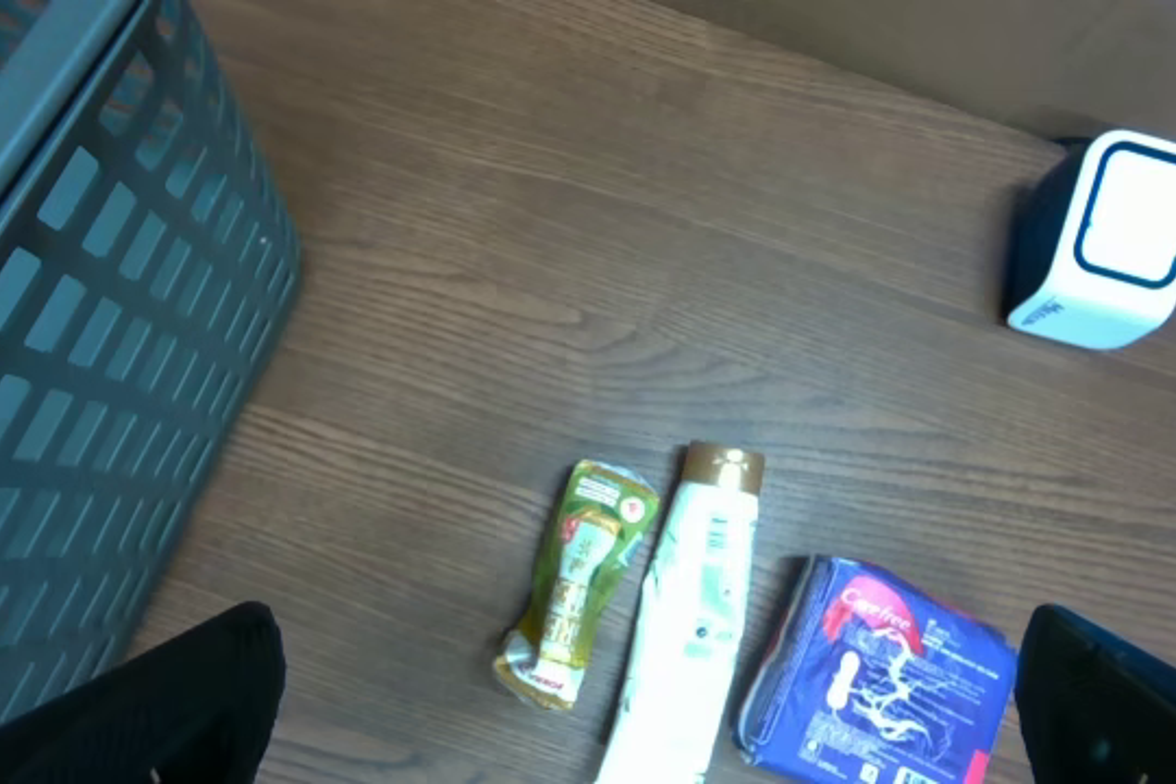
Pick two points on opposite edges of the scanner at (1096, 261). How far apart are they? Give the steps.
Real span ≈ 14.1 cm
Edge pixels: (1070, 343), (1138, 131)
Apparent span = √((1138 - 1070)² + (343 - 131)²) = 223 px
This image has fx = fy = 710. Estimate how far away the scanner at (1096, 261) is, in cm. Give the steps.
Distance from the camera = focal length × real span / apparent span = 710 × 14.1 / 223 = 44.9 cm
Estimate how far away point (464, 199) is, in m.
0.48
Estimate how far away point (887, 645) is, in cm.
38.9
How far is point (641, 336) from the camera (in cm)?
47.4
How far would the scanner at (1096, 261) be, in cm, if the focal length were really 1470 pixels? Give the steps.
Distance from the camera = focal length × real span / apparent span = 1470 × 14.1 / 223 = 92.9 cm
